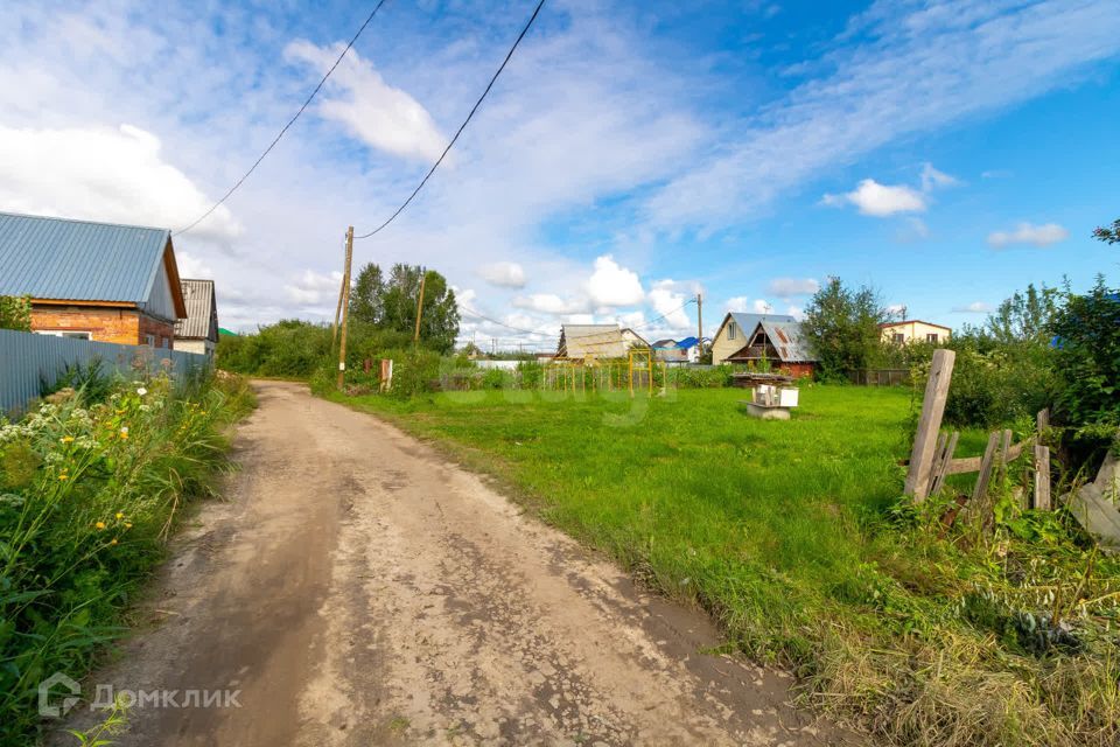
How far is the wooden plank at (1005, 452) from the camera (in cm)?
419.5
